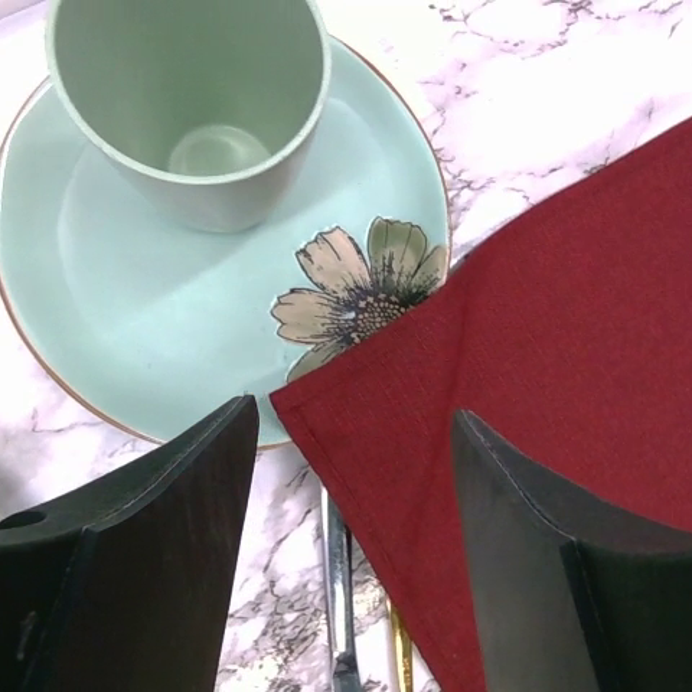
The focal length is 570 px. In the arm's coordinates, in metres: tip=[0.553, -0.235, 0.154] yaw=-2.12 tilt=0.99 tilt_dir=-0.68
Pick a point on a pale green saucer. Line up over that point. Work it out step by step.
Pale green saucer: at (159, 320)
Going straight down, the gripper lands at: (315, 419)
Gap right in the image ≈ -0.068 m
Gap up in the image ≈ 0.045 m
Image right, in the arm's axes = (cos(yaw), sin(yaw)) = (cos(-2.12), sin(-2.12)) = (-0.522, -0.853)
Image up, in the arm's axes = (-sin(yaw), cos(yaw)) = (0.853, -0.522)
Move = gap right * image right + gap up * image up = -0.068 * (-0.522, -0.853) + 0.045 * (0.853, -0.522) = (0.074, 0.035) m
Goal = tip + move = (0.553, -0.235) + (0.074, 0.035) = (0.627, -0.200) m
Distance to move = sqrt(0.074^2 + 0.035^2) = 0.082 m
Already lined up (within 0.02 m)? 0.082 >= 0.02, so no
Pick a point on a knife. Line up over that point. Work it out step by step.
Knife: at (338, 541)
Going straight down, the gripper lands at: (315, 419)
Gap right in the image ≈ 0.013 m
Gap up in the image ≈ -0.058 m
Image right, in the arm's axes = (cos(yaw), sin(yaw)) = (cos(-2.12), sin(-2.12)) = (-0.522, -0.853)
Image up, in the arm's axes = (-sin(yaw), cos(yaw)) = (0.853, -0.522)
Move = gap right * image right + gap up * image up = 0.013 * (-0.522, -0.853) + (-0.058) * (0.853, -0.522) = (-0.056, 0.019) m
Goal = tip + move = (0.553, -0.235) + (-0.056, 0.019) = (0.497, -0.216) m
Distance to move = sqrt((-0.056)^2 + 0.019^2) = 0.059 m
Already lined up (within 0.02 m)? 0.059 >= 0.02, so no
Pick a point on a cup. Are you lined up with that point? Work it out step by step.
Cup: at (201, 94)
Going straight down, the gripper lands at: (315, 419)
Gap right in the image ≈ -0.051 m
Gap up in the image ≈ 0.137 m
Image right, in the arm's axes = (cos(yaw), sin(yaw)) = (cos(-2.12), sin(-2.12)) = (-0.522, -0.853)
Image up, in the arm's axes = (-sin(yaw), cos(yaw)) = (0.853, -0.522)
Move = gap right * image right + gap up * image up = -0.051 * (-0.522, -0.853) + 0.137 * (0.853, -0.522) = (0.143, -0.028) m
Goal = tip + move = (0.553, -0.235) + (0.143, -0.028) = (0.696, -0.263) m
Distance to move = sqrt(0.143^2 + (-0.028)^2) = 0.146 m
Lined up (within 0.02 m)? 0.146 >= 0.02, so no
